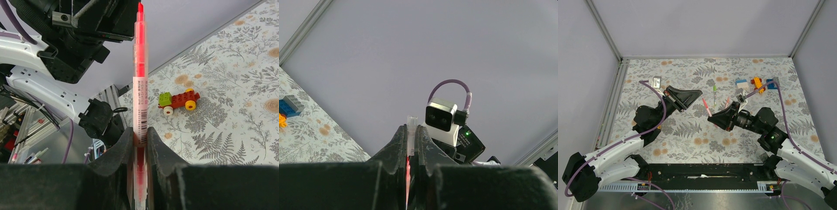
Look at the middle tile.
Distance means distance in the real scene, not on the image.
**Measure the spot at 455,26 to the spot at 319,13, straight line. Tell me briefly.**
~556 millimeters

**Would you say the spot at 329,120 lies more than 300 millimeters from where the camera is? Reply YES or NO.**
YES.

**Depth of the spot at 319,13 from the viewer? Tell me briefly.**
Somewhere near 763 millimeters.

**Is it more than 1000 millimeters from the camera to the spot at 328,141? Reply YES or NO.**
NO.

